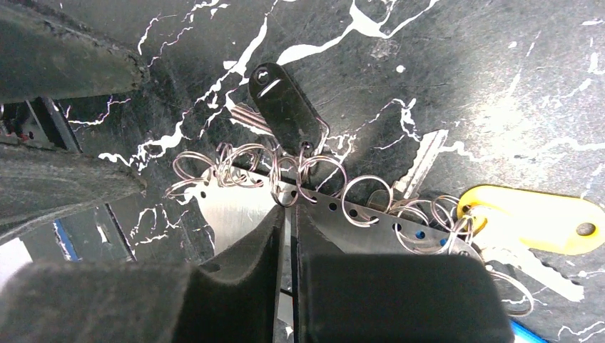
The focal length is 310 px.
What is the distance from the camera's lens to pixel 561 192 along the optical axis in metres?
0.11

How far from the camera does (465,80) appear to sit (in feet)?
0.39

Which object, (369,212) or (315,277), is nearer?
(315,277)

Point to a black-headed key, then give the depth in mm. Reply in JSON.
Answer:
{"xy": [285, 111], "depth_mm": 148}

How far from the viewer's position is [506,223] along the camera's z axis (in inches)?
4.77

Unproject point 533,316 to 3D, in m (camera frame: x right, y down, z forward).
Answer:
(0.096, 0.059, 0.127)

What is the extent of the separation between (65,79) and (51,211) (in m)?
0.04

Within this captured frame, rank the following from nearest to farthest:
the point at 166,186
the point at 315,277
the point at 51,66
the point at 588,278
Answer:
the point at 315,277, the point at 51,66, the point at 588,278, the point at 166,186

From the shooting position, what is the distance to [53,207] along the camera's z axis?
0.08 m

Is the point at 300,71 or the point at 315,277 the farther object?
the point at 300,71

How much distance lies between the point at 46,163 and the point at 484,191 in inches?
5.57

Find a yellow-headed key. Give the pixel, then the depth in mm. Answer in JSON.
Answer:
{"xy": [531, 218], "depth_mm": 118}

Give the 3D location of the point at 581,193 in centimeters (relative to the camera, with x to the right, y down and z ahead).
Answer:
(10.2, 0.7, 11.2)

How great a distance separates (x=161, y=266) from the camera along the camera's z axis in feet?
0.11

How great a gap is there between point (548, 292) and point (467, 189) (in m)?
0.05

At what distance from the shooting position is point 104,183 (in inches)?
3.07

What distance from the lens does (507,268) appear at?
0.13 meters

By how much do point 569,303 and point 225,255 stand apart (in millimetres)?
135

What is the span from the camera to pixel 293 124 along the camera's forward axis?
5.83 inches
